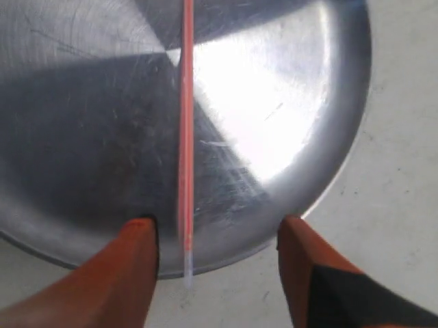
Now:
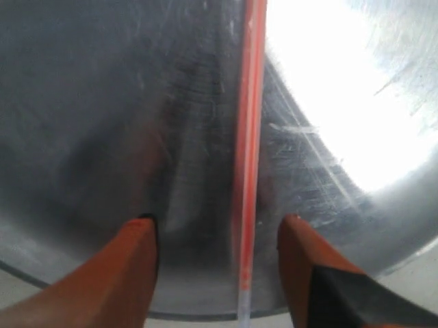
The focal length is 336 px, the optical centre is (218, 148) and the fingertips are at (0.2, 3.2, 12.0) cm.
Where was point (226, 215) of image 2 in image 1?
[174, 204]
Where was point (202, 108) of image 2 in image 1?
[155, 131]
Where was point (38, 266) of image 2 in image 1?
[38, 242]
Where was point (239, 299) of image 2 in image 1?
[184, 258]
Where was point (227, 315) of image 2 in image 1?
[177, 273]
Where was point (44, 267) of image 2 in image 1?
[44, 242]
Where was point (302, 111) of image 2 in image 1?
[220, 132]
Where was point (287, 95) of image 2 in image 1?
[210, 122]
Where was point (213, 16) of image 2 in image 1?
[161, 75]
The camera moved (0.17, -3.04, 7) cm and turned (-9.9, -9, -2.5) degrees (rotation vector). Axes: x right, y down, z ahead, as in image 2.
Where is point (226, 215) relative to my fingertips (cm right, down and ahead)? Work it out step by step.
Match in image 1: (174, 204)
Lens distortion: small
With the camera's turn undone = (174, 204) rotated by (9.9, 9, 2.5) degrees = (226, 144)
Shift in y = 144 − 215 = -71 px
Pixels from centre = 144 − 148 = -4 px
Depth = (focal length × move down − pixels from centre × move ahead) / shift = (336 × (-3.04) − (-4) × 7) / (-71) = (-1021.44 − (-28)) / (-71) = -993.44 / (-71) = 14.0 cm
Right of the camera = (x − centre x) × depth / focal length = (226 − 218) × 14.0 / 336 = 0.3 cm
Down from the camera = (y − centre y) × depth / focal length = (215 − 148) × 14.0 / 336 = 2.8 cm
From the fingertips = (right, down, depth) − fingertips = (0.3, 2.8, 14.0) − (0.2, 3.2, 12.0) = (0.1, -0.4, 2.0) cm
Between the fingers? no
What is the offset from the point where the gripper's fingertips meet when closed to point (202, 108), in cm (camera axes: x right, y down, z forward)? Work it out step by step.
Match in image 1: (155, 131)
Lens distortion: small
With the camera's turn undone = (155, 131) rotated by (9.9, 9, 2.5) degrees = (210, 71)
Shift in y = 71 − 108 = -37 px
Pixels from centre = 71 − 148 = -77 px
Depth = (focal length × move down − pixels from centre × move ahead) / shift = (336 × (-3.04) − (-77) × 7) / (-37) = (-1021.44 − (-539)) / (-37) = -482.44 / (-37) = 13.0 cm
Right of the camera = (x − centre x) × depth / focal length = (202 − 218) × 13.0 / 336 = -0.6 cm
Down from the camera = (y − centre y) × depth / focal length = (108 − 148) × 13.0 / 336 = -1.5 cm
From the fingertips = (right, down, depth) − fingertips = (-0.6, -1.5, 13.0) − (0.2, 3.2, 12.0) = (-0.8, -4.7, 1.0) cm
Between the fingers? no
